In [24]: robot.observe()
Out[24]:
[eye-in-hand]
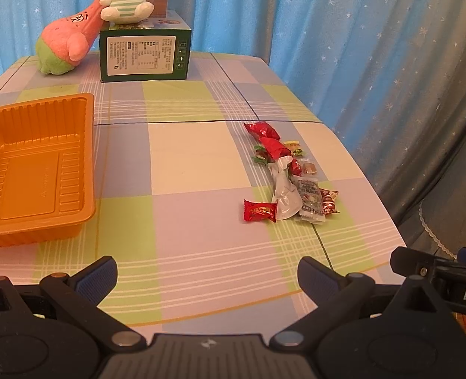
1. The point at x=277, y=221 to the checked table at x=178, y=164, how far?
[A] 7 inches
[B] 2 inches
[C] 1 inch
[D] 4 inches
[A] 7 inches
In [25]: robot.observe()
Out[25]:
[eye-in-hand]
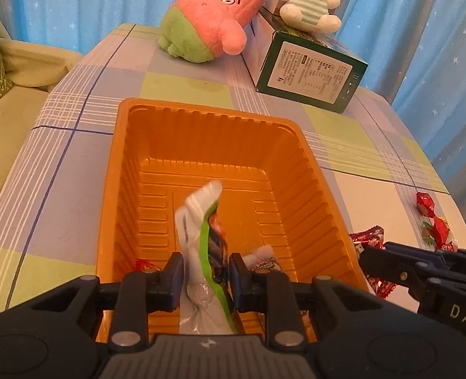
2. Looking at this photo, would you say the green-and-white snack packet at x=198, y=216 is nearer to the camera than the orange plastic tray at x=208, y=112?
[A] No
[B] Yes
[B] Yes
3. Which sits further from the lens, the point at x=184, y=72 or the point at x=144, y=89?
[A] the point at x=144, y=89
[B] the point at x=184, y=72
[B] the point at x=184, y=72
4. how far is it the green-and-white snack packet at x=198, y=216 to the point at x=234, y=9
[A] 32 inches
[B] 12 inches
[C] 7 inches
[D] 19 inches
[D] 19 inches
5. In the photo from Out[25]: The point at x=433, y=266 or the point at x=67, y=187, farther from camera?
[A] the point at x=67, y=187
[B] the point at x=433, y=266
[A] the point at x=67, y=187
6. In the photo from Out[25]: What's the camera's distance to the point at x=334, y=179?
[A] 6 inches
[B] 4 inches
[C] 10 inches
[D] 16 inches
[D] 16 inches
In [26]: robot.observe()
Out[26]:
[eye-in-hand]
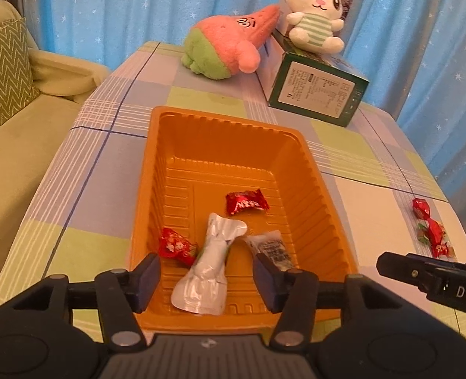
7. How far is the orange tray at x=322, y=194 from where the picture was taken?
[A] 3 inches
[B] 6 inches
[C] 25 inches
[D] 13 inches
[D] 13 inches
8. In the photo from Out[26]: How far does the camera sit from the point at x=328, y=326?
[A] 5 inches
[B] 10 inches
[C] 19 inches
[B] 10 inches
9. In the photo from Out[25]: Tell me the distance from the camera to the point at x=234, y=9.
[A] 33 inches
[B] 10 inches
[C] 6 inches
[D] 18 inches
[D] 18 inches
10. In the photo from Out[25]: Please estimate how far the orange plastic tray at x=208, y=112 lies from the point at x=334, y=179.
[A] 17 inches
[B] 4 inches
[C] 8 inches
[C] 8 inches
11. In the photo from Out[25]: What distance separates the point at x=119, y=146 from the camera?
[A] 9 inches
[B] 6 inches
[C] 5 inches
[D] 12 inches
[A] 9 inches
